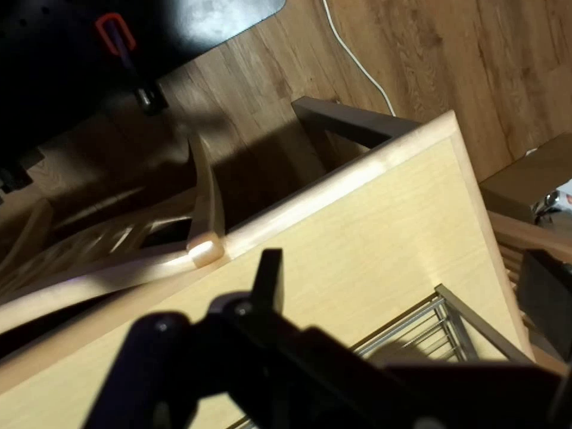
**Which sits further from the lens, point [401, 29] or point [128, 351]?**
point [401, 29]

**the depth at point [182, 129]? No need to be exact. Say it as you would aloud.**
one hundred thirty-nine centimetres

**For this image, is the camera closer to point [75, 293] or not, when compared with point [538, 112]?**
yes

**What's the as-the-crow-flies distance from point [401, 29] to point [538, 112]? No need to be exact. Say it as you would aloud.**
seventy-three centimetres

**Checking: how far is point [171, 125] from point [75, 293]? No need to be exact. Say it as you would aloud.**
one hundred one centimetres

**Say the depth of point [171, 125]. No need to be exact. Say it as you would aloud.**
one hundred thirty-eight centimetres

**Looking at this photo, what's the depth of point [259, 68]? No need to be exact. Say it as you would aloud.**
one hundred thirty-eight centimetres

